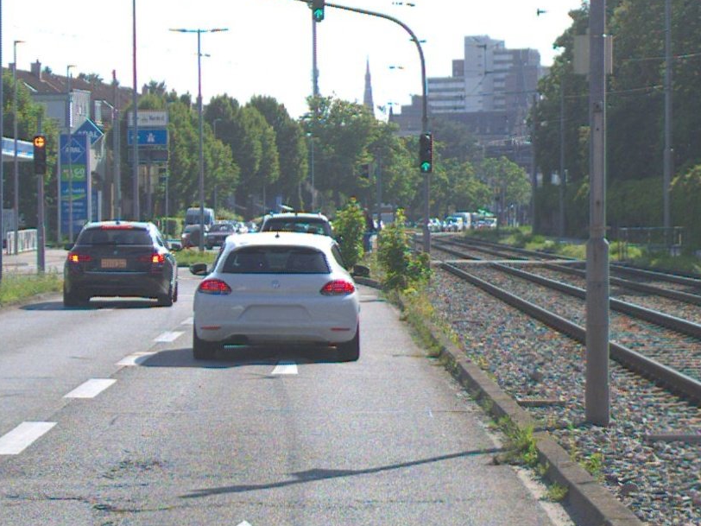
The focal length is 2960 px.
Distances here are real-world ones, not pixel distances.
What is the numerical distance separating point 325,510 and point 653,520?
206cm

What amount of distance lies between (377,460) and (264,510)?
300 cm

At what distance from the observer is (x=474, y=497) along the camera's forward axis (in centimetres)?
1607

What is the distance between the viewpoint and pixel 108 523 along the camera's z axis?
1476 centimetres

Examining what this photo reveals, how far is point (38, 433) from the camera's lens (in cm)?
2030

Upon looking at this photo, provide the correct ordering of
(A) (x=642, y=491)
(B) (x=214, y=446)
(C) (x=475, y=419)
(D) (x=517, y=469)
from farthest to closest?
(C) (x=475, y=419) → (B) (x=214, y=446) → (D) (x=517, y=469) → (A) (x=642, y=491)

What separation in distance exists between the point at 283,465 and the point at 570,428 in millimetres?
2791

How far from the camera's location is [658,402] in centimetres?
2340

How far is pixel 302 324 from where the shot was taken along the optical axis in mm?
30592

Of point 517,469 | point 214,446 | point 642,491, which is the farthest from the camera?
point 214,446

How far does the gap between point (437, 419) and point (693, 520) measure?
25.0ft

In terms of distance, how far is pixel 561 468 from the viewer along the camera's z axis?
17434mm

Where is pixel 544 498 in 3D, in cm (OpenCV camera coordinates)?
(104, 126, 1594)

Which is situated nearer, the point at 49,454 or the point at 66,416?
the point at 49,454

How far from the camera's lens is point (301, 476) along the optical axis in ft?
56.4

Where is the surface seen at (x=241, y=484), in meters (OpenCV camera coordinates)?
(-0.62, 1.25, 16.73)

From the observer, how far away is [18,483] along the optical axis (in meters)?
16.8

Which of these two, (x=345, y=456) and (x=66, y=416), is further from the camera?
(x=66, y=416)

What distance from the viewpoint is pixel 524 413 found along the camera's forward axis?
2214cm

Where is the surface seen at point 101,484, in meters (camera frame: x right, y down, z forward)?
(-1.41, 1.25, 16.76)

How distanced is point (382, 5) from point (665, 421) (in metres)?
41.4

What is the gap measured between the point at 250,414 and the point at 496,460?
4.38m
